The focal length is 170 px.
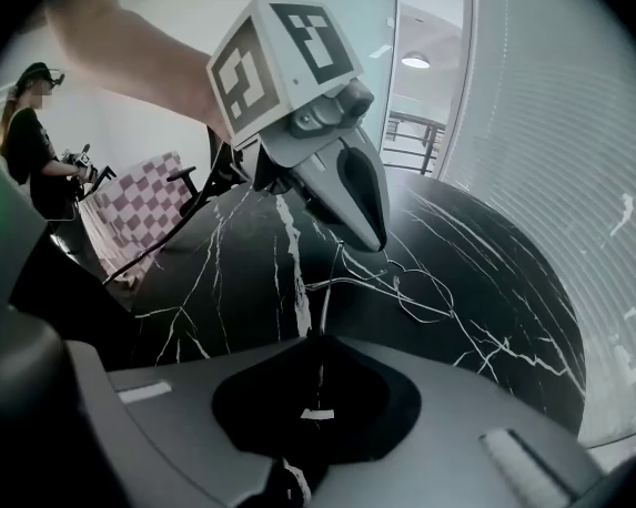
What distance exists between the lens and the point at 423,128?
1491 mm

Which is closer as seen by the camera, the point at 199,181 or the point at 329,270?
the point at 329,270

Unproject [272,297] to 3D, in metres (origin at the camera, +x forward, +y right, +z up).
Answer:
(0.170, -0.048, -0.046)

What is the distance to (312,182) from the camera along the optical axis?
0.101 metres

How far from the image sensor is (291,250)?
22.1 cm

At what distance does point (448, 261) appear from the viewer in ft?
0.664

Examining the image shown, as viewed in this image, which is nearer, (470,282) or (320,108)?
(320,108)

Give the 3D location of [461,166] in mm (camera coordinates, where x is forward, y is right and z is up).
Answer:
(519, 599, 370)

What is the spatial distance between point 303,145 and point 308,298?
0.137 meters

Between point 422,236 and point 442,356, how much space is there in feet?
0.602

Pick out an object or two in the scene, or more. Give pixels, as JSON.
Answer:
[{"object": "person", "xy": [34, 158]}, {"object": "checked cloth", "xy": [142, 202]}, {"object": "glasses", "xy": [417, 288]}]

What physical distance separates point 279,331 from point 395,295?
0.126 metres

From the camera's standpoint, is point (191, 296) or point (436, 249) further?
point (436, 249)

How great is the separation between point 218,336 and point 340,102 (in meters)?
0.214

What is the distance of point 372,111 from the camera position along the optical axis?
47.53 inches

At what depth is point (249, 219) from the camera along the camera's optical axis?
0.276 metres

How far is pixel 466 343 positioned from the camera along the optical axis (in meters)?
0.122

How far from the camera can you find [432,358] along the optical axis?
11.8 cm
